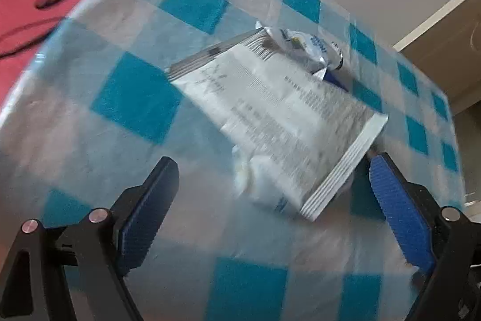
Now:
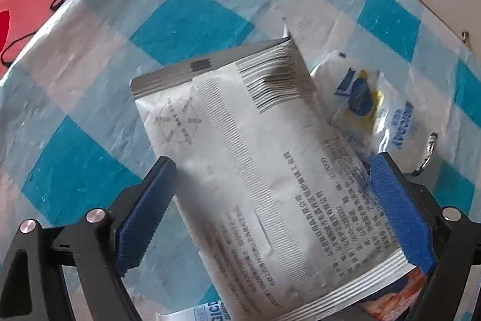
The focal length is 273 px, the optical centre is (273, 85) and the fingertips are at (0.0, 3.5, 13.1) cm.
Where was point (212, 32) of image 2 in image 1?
[206, 4]
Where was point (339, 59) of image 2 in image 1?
[278, 22]
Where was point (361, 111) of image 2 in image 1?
[296, 46]
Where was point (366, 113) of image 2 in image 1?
[299, 47]
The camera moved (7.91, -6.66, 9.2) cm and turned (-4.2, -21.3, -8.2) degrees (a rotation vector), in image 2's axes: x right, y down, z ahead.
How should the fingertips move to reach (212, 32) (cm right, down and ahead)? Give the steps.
In image 1: (206, 4)
Lens distortion: small
Without the rotation = (206, 4) rotated by (4.2, 21.3, 8.2) degrees = (322, -19)
Parallax in x = 322 - 212 = 110 px
Pixels from centre = 322 - 273 = 49 px
Depth = (focal length × move right - pixels from centre × move ahead) / parallax = (273 × 7.91 - 49 × 9.2) / 110 = (2159.43 - 450.8) / 110 = 1708.63 / 110 = 15.5 cm
Right of the camera ≈ -3.6 cm
Down from the camera ≈ -3.1 cm
Offset = (right, down, depth) - fingertips = (-3.6, -3.1, 15.5) - (0.0, 3.5, 13.1) = (-3.6, -6.6, 2.4) cm
Between the fingers? no
